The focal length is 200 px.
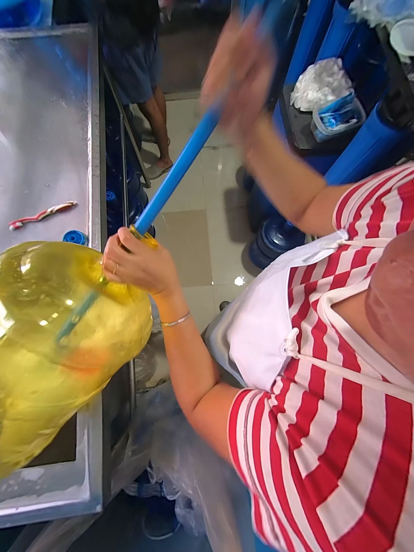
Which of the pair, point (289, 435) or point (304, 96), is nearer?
point (289, 435)

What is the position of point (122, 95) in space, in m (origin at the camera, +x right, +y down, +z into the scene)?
(-0.470, -1.005, 1.119)

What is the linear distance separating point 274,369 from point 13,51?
1402 millimetres

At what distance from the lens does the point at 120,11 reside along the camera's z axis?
797mm

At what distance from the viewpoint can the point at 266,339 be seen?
0.832 ft

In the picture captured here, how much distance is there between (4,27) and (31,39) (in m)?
0.11

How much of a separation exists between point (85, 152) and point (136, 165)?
0.86 meters

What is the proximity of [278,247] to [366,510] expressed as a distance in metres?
1.12

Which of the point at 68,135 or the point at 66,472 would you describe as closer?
the point at 66,472

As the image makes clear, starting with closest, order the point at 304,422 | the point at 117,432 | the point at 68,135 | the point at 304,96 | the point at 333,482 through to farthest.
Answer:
the point at 333,482
the point at 304,422
the point at 68,135
the point at 304,96
the point at 117,432

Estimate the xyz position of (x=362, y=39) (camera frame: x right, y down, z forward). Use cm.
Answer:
(54.0, -82.1, 69.7)

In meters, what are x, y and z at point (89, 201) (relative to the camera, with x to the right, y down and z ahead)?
(-0.356, -0.225, 0.606)

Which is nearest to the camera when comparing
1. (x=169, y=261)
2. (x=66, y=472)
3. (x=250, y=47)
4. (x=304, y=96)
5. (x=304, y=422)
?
(x=304, y=422)

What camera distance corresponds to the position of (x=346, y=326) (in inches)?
7.24

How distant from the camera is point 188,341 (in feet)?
1.13

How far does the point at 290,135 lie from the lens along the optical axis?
77.8 cm

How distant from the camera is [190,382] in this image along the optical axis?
0.32 meters

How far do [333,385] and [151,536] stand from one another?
772 millimetres

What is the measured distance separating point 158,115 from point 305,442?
158.6cm

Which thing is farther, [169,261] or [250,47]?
[169,261]

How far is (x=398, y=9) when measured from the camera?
1.775ft

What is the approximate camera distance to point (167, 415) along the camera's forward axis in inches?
26.62

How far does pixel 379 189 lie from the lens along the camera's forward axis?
0.839ft
